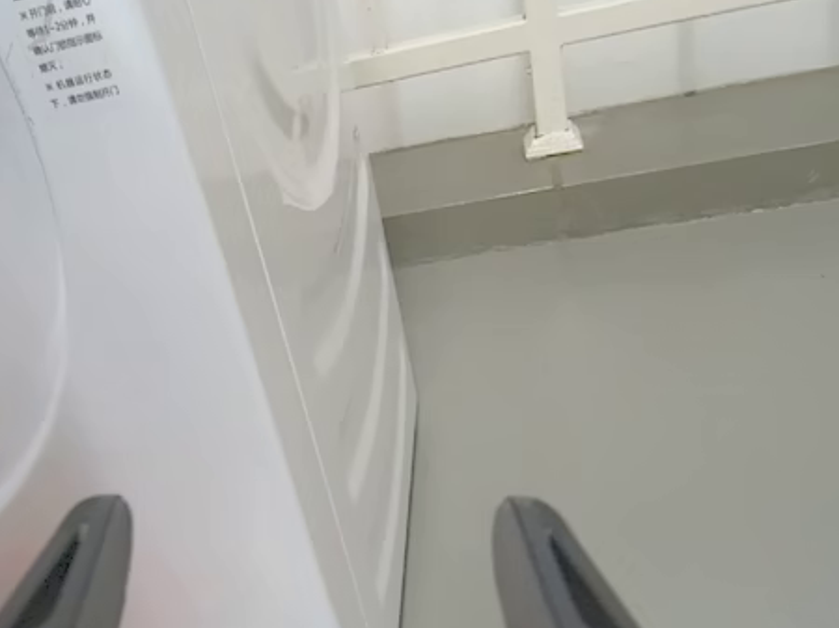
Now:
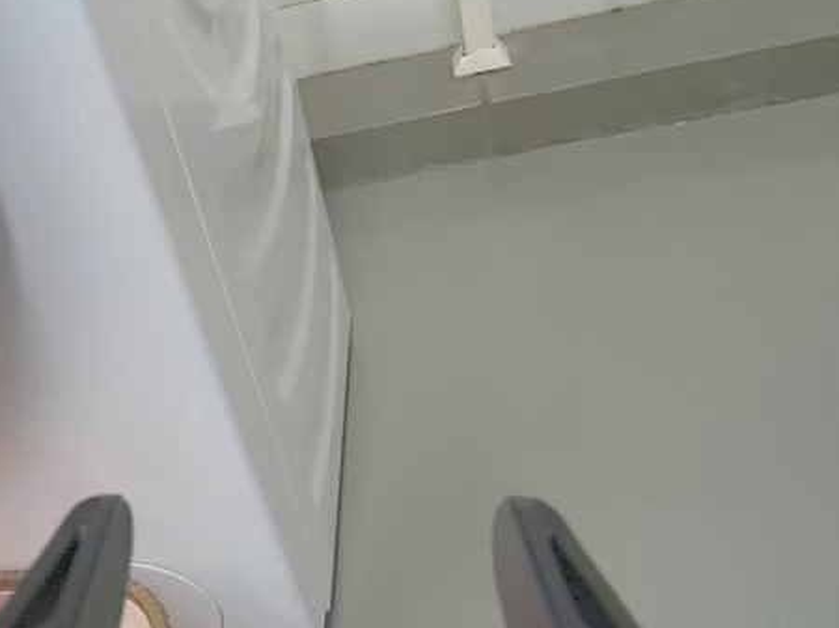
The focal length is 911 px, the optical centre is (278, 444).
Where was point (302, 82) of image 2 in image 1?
[375, 158]
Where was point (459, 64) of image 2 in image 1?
[531, 145]
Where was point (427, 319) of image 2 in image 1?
[495, 405]
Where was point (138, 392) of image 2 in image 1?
[209, 494]
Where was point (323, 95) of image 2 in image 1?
[395, 174]
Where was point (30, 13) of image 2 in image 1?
[123, 127]
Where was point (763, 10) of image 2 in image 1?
out of view
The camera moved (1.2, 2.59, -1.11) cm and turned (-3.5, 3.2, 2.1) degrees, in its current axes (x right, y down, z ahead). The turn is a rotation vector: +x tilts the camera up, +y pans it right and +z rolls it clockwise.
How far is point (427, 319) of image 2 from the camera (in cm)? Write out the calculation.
Same point in image 1: (495, 405)
Lens distortion: small
With the camera's turn undone = (495, 405) rotated by (3.5, -3.2, -2.1) degrees = (440, 343)
Parallax in y = 343 - 319 = 24 px
Pixels from centre = 343 - 444 = -101 px
Depth = (focal length · move down - pixels from centre · move ahead) / parallax = (911 · 2.59 - (-101) · (-1.11)) / 24 = (2359.49 - 112.11) / 24 = 2247.38 / 24 = 93.6 cm
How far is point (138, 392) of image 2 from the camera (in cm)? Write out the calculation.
Same point in image 1: (209, 494)
Lens distortion: small
With the camera's turn undone = (209, 494) rotated by (3.5, -3.2, -2.1) degrees = (159, 442)
Parallax in y = 442 - 392 = 50 px
Pixels from centre = 442 - 444 = -2 px
Depth = (focal length · move down - pixels from centre · move ahead) / parallax = (911 · 2.59 - (-2) · (-1.11)) / 50 = (2359.49 - 2.22) / 50 = 2357.27 / 50 = 47.1 cm
